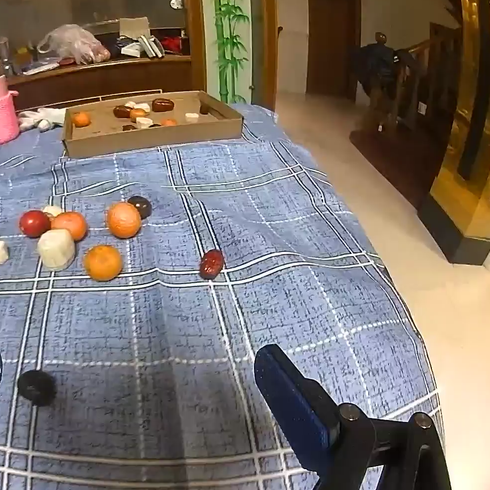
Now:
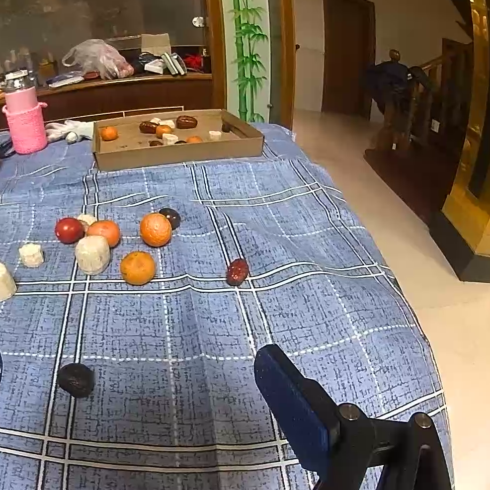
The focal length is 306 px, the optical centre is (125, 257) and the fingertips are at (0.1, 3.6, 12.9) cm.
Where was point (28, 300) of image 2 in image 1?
out of view
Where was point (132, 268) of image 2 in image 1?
[96, 263]
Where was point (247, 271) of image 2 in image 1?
[222, 263]
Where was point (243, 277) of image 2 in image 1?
[218, 270]
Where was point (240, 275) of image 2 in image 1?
[215, 267]
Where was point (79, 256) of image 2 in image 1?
[41, 251]
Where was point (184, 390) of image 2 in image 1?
[151, 398]
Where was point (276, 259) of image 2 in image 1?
[254, 249]
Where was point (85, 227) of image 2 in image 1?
[51, 220]
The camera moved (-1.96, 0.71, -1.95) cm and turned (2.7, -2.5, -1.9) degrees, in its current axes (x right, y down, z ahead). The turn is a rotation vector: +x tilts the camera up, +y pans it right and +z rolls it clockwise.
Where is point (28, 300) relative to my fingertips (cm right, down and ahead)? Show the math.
In image 1: out of view, so can't triangulate
Depth by eye ≈ 28.3 cm
Right of the camera ≈ -9.4 cm
Down from the camera ≈ 4.1 cm
From the fingertips = (right, down, depth) − fingertips = (-9.4, 4.1, 28.3) − (0.1, 3.6, 12.9) = (-9.5, 0.5, 15.4) cm
Between the fingers? no
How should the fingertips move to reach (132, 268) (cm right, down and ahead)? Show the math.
In image 1: (96, 263)
Lens distortion: small
With the camera's turn undone = (96, 263) rotated by (-2.7, 2.5, 1.9) degrees = (109, 277)
Parallax in x = 109 − 132 = -23 px
Pixels from centre = 109 − 125 = -16 px
Depth = (focal length × move right − pixels from centre × move ahead) / parallax = (306 × (-1.96) − (-16) × (-1.95)) / (-23) = (-599.76 − 31.2) / (-23) = -630.96 / (-23) = 27.4 cm
Right of the camera = (x − centre x) × depth / focal length = (132 − 125) × 27.4 / 306 = 0.6 cm
Down from the camera = (y − centre y) × depth / focal length = (268 − 257) × 27.4 / 306 = 1.0 cm
From the fingertips = (right, down, depth) − fingertips = (0.6, 1.0, 27.4) − (0.1, 3.6, 12.9) = (0.5, -2.6, 14.5) cm
Between the fingers? no
